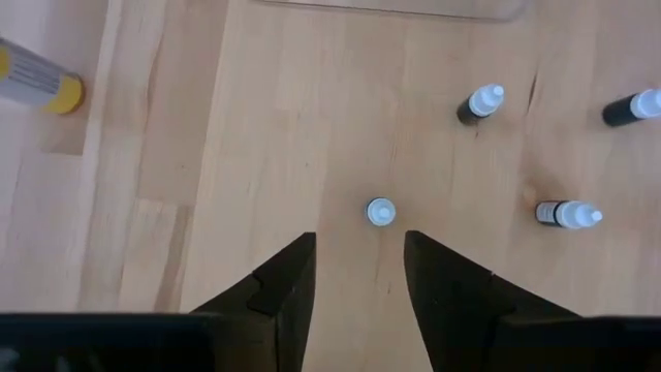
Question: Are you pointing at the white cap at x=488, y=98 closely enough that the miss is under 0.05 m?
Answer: No.

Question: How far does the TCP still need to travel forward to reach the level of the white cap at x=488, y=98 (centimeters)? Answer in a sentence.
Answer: The white cap at x=488, y=98 lies ahead of the gripper tips, along the gripper axis, by 12.6 cm.

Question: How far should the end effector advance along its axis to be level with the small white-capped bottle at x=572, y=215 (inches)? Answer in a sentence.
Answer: Along the gripper's pointing direction, the small white-capped bottle at x=572, y=215 lies ahead of the fingertips by 4.0 in.

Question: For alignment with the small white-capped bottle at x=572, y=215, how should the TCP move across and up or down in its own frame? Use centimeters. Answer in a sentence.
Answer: To center the small white-capped bottle at x=572, y=215 on the tool axis, the gripper moves 14.5 cm right and 3.4 cm down.

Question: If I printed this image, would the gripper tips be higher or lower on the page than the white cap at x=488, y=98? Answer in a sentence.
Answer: The gripper tips are lower in the image.

